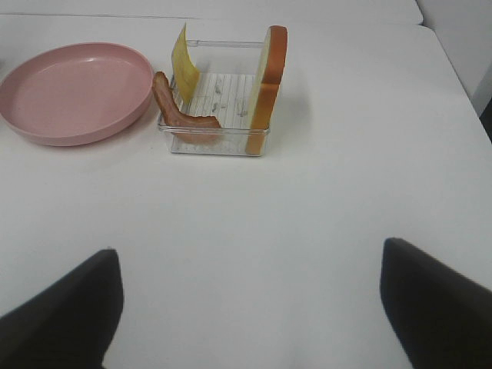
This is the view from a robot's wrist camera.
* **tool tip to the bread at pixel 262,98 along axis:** 30.5 cm
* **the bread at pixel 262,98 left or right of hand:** right
